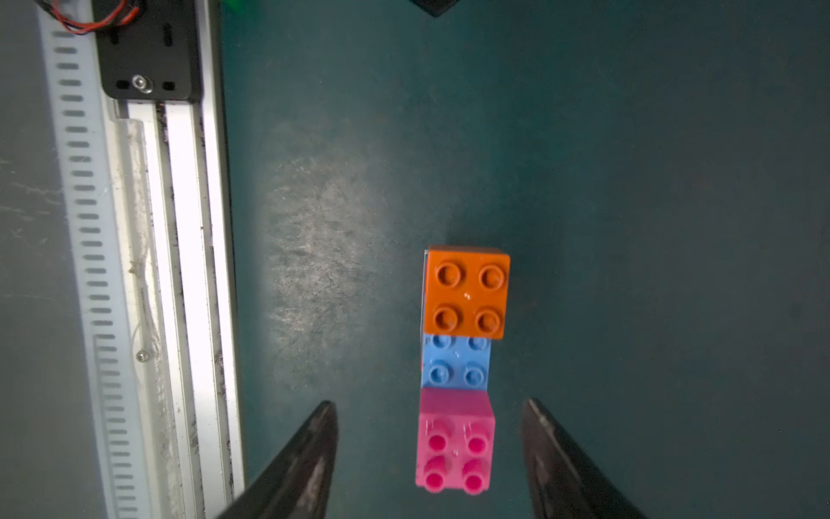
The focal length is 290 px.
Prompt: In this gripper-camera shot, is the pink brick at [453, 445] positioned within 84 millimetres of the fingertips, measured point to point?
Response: Yes

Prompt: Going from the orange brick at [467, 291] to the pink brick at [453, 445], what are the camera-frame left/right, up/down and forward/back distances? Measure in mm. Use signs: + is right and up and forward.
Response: (-4, -61, 9)

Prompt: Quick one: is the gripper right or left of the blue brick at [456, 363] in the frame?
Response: left

